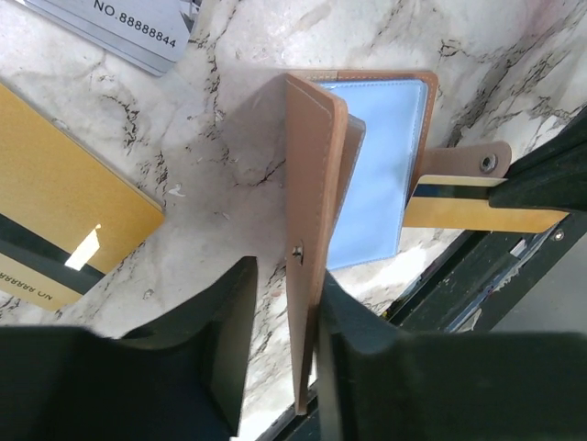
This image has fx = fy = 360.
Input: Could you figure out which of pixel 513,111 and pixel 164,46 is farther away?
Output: pixel 513,111
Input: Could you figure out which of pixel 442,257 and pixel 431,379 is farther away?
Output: pixel 442,257
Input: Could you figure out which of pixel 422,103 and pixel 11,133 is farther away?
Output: pixel 422,103
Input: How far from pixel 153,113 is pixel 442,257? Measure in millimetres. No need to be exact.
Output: 227 mm
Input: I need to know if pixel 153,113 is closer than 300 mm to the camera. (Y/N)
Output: Y
